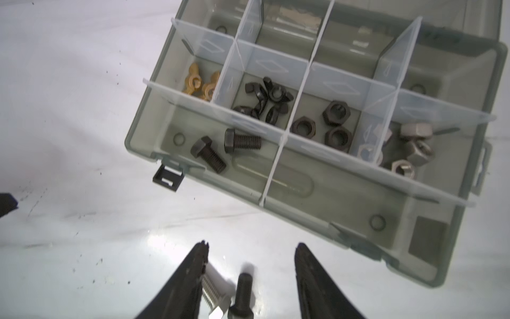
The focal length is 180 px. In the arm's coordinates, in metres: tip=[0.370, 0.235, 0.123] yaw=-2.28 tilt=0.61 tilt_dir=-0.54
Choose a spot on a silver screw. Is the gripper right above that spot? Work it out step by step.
Silver screw: pixel (218, 301)
Spot straight below the gripper: (258, 212)
Gap right in the image ≈ -0.041 m
Gap up in the image ≈ -0.079 m
Image right, in the arm's axes = (cos(yaw), sin(yaw)) = (cos(-2.28), sin(-2.28)) = (-0.651, -0.759)
Image up, in the arm's axes = (-sin(yaw), cos(yaw)) = (0.759, -0.651)
Move = gap right × image right + gap up × image up = -0.041 × (-0.651, -0.759) + (-0.079) × (0.759, -0.651) = (-0.033, 0.083) m
Target = tip + move = (0.370, 0.235) + (-0.033, 0.083) = (0.337, 0.318) m
Distance to move = √((-0.033)² + 0.083²) = 0.089 m
Lined up (within 0.02 m)? 0.089 ≥ 0.02, so no
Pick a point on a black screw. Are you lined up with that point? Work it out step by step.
Black screw: pixel (202, 150)
Spot straight below the gripper: (258, 212)
Gap right in the image ≈ -0.059 m
Gap up in the image ≈ 0.066 m
Image right, in the arm's axes = (cos(yaw), sin(yaw)) = (cos(-2.28), sin(-2.28)) = (-0.651, -0.759)
Image up, in the arm's axes = (-sin(yaw), cos(yaw)) = (0.759, -0.651)
Move = gap right × image right + gap up × image up = -0.059 × (-0.651, -0.759) + 0.066 × (0.759, -0.651) = (0.089, 0.002) m
Target = tip + move = (0.370, 0.235) + (0.089, 0.002) = (0.459, 0.237) m
Distance to move = √(0.089² + 0.002²) = 0.089 m
Lined up (within 0.02 m)? 0.089 ≥ 0.02, so no
